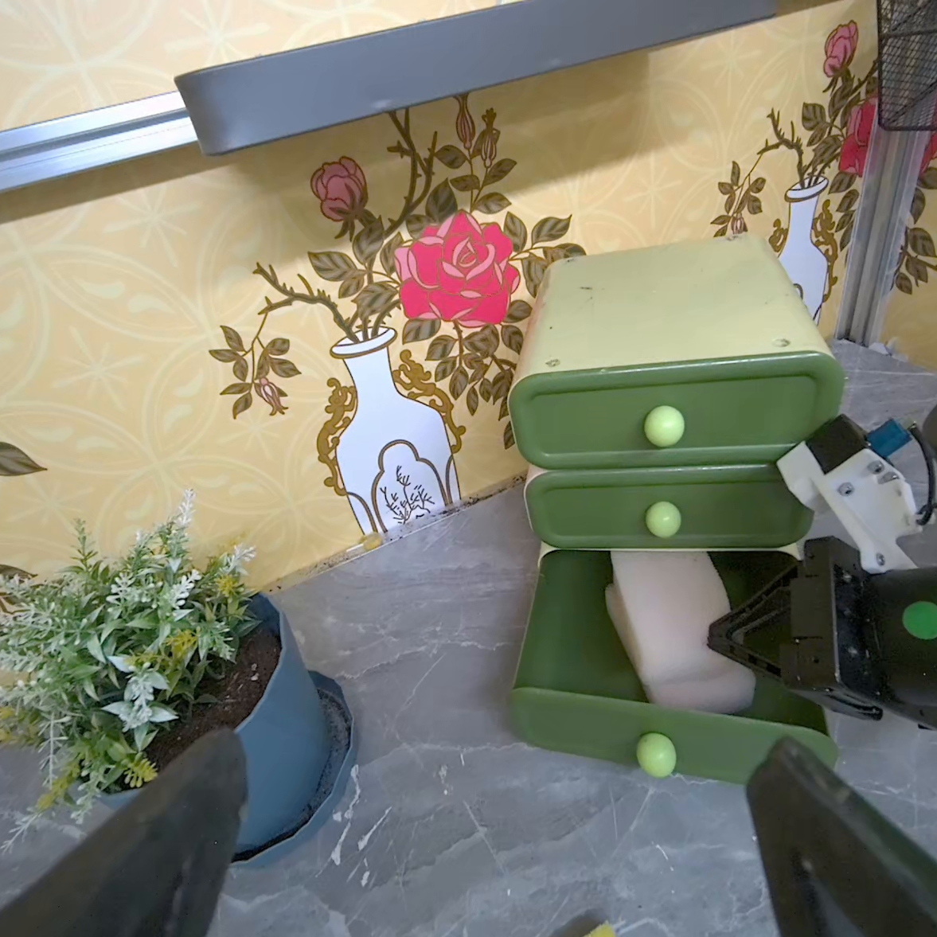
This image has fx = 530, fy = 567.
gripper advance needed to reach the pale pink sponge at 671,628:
21.0 cm.
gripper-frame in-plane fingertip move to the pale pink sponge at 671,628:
Right: 12.2 cm, down: 16.6 cm.
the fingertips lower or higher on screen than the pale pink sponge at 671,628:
Lower.
